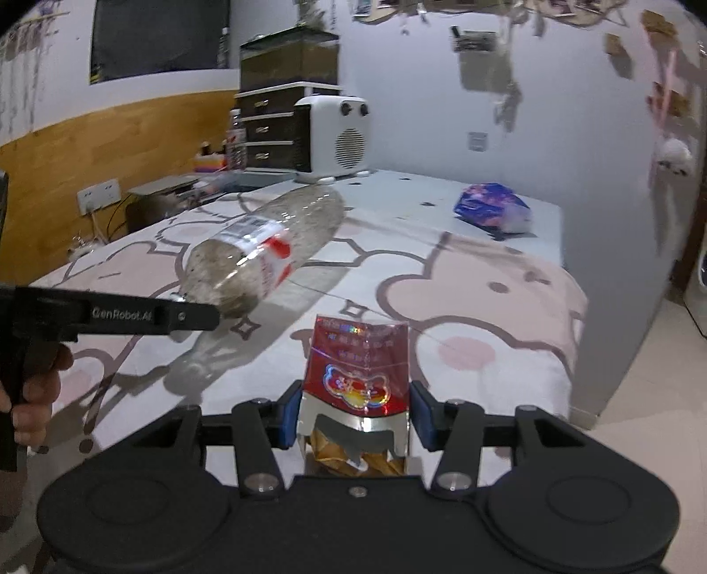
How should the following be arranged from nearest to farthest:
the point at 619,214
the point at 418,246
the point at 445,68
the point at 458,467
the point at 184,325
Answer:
the point at 458,467 → the point at 184,325 → the point at 418,246 → the point at 619,214 → the point at 445,68

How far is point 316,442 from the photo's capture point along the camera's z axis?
0.370 feet

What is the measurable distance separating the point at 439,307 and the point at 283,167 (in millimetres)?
834

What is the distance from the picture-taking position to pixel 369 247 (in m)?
0.424

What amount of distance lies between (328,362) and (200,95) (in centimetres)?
138.7

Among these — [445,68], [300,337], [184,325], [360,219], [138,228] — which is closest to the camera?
[184,325]

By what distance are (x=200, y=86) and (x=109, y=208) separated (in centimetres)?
60.8

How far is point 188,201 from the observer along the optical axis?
0.836m

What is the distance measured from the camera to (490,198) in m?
0.504

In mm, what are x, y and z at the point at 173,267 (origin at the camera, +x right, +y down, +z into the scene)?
(-245, -52, 380)

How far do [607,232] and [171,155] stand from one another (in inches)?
58.78

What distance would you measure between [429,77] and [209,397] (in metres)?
0.988

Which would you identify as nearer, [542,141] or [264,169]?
[542,141]

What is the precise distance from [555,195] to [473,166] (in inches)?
9.88

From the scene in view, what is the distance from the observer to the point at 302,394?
0.124 metres

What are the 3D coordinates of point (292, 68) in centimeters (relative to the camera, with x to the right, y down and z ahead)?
(-20.6, -72.1, 78.9)

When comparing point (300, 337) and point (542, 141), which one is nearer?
point (300, 337)

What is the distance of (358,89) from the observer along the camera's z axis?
0.918 meters

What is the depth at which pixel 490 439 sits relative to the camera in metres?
0.087

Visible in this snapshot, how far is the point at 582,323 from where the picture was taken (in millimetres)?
328

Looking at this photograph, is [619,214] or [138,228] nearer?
[619,214]

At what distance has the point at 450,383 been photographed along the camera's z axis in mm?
222

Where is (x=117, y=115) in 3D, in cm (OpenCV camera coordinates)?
(-84.7, -66.7, 76.0)
